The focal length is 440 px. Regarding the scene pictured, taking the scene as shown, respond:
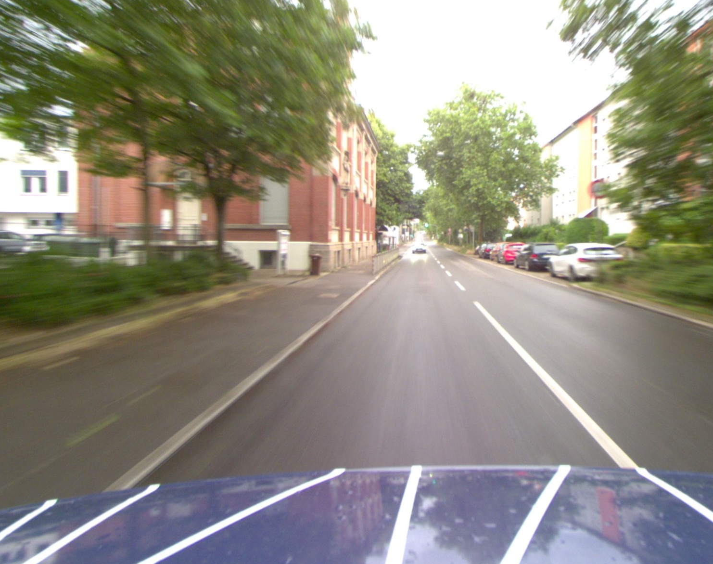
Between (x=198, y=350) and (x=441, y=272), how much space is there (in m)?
16.3

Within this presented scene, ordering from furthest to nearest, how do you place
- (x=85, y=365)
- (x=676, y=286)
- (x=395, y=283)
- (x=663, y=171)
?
(x=395, y=283)
(x=663, y=171)
(x=676, y=286)
(x=85, y=365)

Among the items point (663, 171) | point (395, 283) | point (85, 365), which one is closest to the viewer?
point (85, 365)

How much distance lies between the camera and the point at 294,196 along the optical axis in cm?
2121

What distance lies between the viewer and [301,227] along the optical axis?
69.9ft

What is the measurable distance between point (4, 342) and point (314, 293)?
831 centimetres

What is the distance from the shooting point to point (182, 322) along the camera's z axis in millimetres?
9533

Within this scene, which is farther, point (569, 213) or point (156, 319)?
point (569, 213)

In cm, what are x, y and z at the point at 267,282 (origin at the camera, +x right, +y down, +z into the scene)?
(-323, -1, 1740)

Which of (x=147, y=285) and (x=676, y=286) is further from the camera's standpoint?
(x=147, y=285)

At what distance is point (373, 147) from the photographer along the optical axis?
1499 inches

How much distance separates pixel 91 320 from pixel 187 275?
331cm

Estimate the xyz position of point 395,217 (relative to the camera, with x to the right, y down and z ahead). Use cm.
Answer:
(414, -637, 4273)

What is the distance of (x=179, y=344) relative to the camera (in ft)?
25.2

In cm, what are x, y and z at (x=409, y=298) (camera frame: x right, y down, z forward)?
(166, 48, 1301)

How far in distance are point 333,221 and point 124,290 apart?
13070 millimetres

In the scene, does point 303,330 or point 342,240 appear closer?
point 303,330

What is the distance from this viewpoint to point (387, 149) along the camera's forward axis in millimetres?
43666

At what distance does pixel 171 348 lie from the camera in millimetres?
7520

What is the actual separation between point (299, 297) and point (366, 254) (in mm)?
22401

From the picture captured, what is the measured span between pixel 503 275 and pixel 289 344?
14.3 m

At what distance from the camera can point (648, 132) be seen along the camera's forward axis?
8.12m

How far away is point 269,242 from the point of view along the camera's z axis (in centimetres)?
2161
